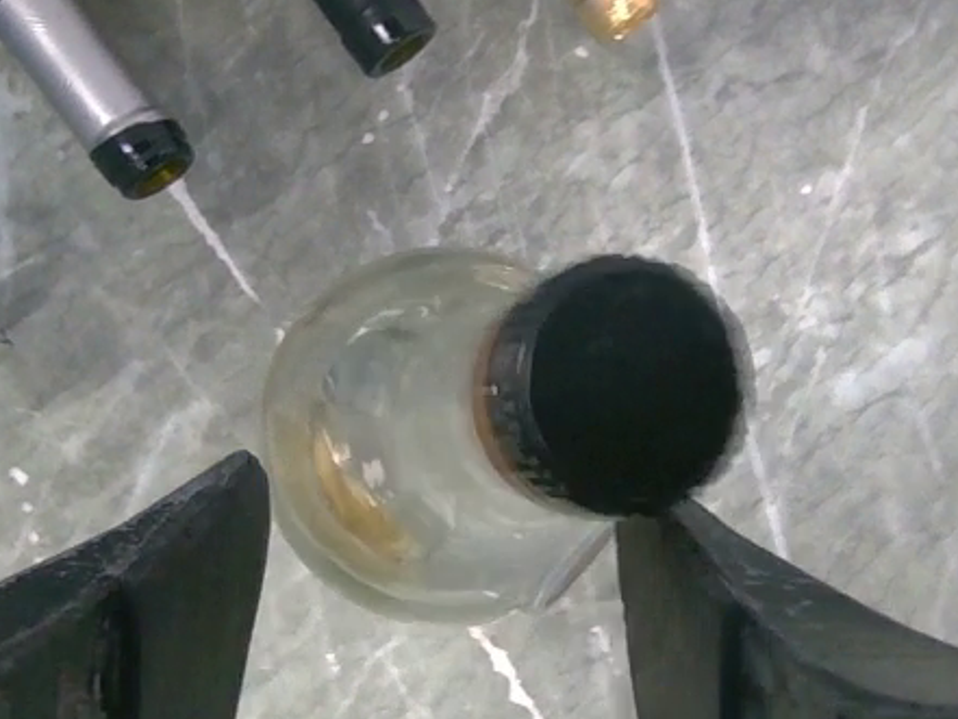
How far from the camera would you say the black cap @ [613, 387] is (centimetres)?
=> 9.5 centimeters
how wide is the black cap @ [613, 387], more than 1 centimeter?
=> Yep
